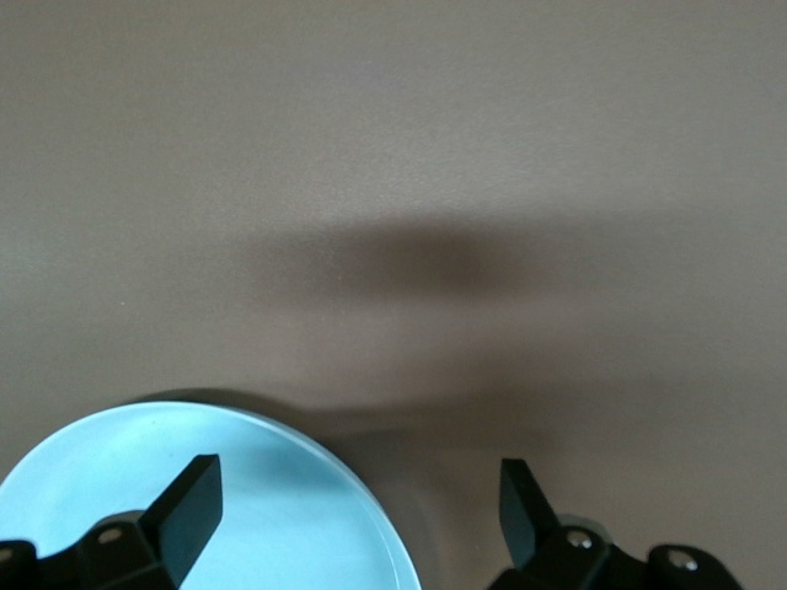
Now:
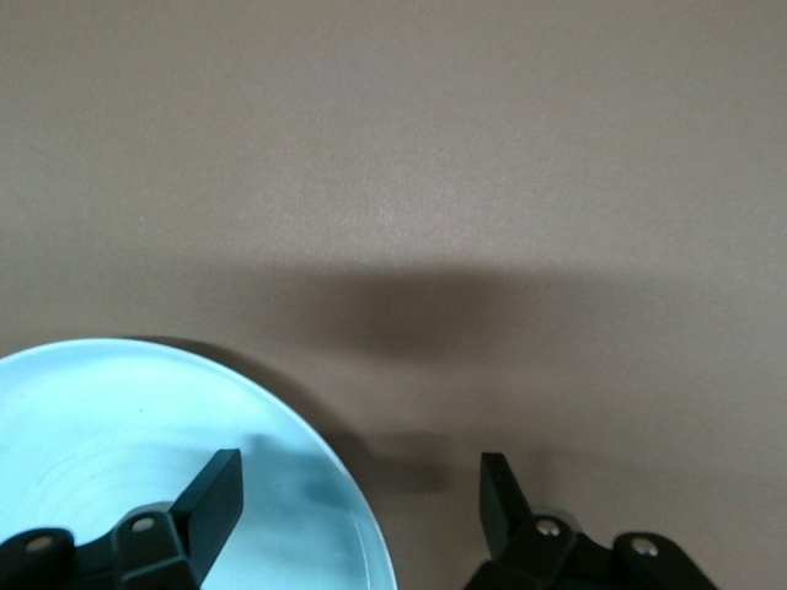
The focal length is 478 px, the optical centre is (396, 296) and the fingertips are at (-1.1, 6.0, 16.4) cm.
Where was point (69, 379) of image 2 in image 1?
[98, 453]
